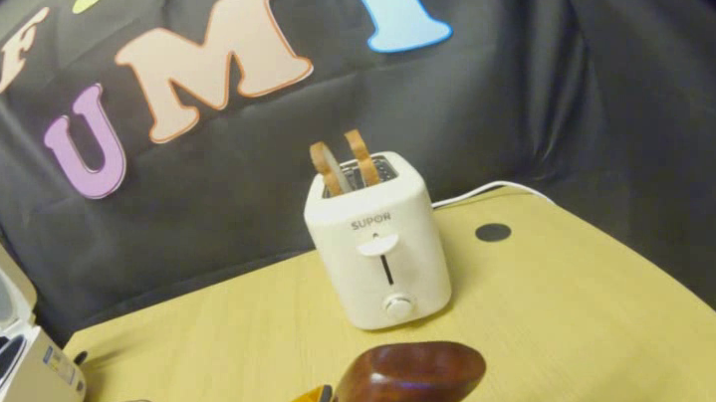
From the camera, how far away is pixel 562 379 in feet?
0.596

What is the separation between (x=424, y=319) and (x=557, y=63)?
62.6 centimetres

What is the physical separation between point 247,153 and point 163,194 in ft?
0.698

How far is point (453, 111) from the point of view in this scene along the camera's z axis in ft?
1.882

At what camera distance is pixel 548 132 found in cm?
57.0

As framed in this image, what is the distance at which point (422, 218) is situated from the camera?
0.271 metres

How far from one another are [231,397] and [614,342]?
388 mm

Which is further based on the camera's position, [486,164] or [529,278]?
[486,164]

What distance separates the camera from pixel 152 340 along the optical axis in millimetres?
396

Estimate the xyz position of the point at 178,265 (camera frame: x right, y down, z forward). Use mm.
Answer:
(-419, 151, 650)

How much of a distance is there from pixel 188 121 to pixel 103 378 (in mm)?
553

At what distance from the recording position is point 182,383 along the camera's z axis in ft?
0.942

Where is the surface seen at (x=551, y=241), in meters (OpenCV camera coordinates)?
(0.255, 0.048, 0.366)

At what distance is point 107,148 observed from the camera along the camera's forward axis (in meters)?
0.549

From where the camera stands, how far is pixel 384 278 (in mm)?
279

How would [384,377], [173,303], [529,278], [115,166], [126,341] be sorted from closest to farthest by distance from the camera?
[384,377] → [529,278] → [126,341] → [173,303] → [115,166]

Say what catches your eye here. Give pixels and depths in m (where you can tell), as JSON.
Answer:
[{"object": "wooden table", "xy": [614, 343], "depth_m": 0.190}, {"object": "rice cooker", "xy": [22, 393]}, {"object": "white toaster", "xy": [380, 254], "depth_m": 0.261}, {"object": "brown wooden spoon", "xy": [405, 385], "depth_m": 0.058}]

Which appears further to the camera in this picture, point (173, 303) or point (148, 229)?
point (148, 229)
